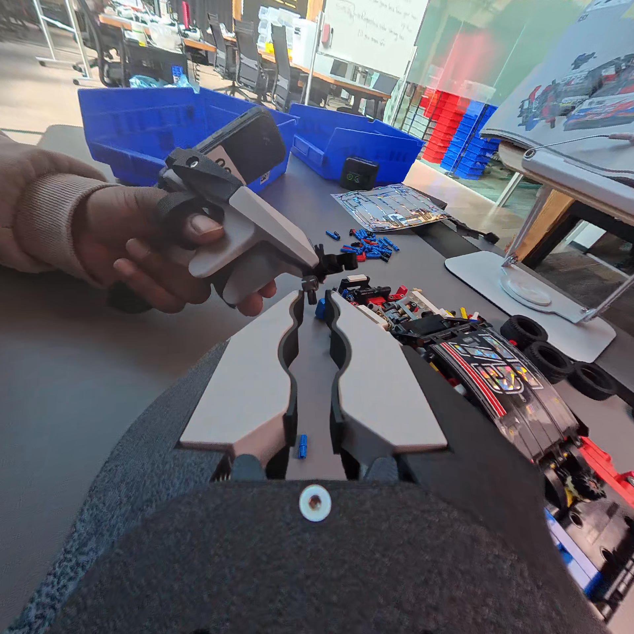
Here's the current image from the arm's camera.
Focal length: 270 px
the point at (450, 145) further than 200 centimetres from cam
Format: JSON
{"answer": true}
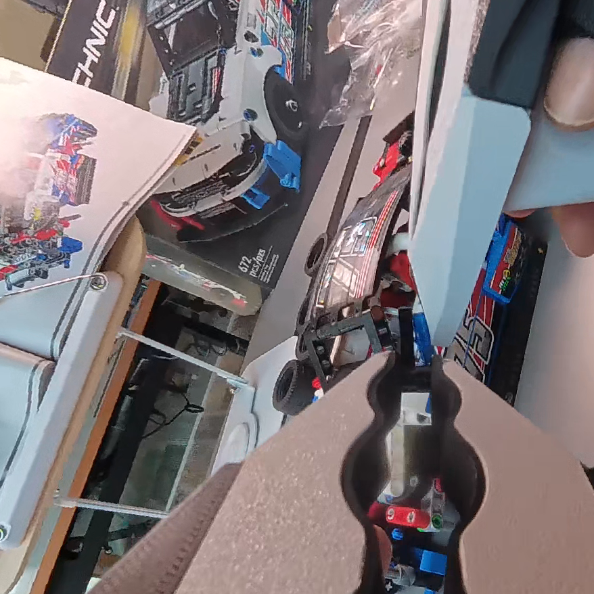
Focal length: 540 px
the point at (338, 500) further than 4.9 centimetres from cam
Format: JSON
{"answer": true}
